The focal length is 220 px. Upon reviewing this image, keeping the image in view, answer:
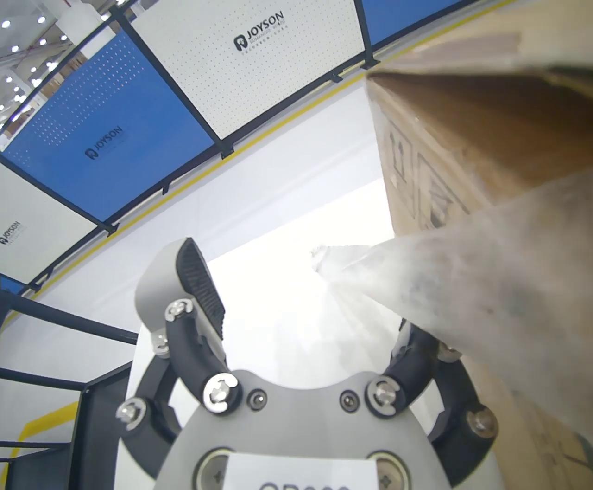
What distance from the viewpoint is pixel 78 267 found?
2.071 m

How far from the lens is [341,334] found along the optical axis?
0.672 ft

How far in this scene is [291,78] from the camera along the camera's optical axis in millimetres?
1758

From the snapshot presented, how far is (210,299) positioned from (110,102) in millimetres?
2138

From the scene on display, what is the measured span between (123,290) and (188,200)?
0.830 meters

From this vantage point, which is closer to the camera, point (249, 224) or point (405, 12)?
point (249, 224)

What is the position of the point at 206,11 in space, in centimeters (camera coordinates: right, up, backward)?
(-61.6, 152.4, -132.7)

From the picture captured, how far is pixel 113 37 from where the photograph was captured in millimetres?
1249

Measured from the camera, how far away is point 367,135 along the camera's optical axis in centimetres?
131.6

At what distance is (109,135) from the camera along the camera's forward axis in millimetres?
1583

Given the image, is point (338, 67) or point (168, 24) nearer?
point (168, 24)

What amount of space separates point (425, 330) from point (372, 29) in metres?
2.386

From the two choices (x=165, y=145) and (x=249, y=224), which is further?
(x=165, y=145)

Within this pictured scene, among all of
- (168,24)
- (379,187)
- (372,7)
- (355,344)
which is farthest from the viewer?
(372,7)

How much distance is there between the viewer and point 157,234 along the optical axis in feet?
5.761

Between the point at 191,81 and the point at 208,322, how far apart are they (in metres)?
2.060

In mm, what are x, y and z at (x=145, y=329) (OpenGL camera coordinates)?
(-231, -126, -320)

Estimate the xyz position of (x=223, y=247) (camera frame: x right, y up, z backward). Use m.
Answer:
(-0.462, -0.012, -1.334)

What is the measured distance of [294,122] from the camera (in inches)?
69.25

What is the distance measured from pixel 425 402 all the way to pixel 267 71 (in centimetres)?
214.5

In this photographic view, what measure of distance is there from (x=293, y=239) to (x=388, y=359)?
0.171 metres

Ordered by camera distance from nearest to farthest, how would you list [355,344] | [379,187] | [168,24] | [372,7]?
1. [355,344]
2. [379,187]
3. [168,24]
4. [372,7]

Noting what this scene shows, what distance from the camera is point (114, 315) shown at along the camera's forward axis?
141.4cm
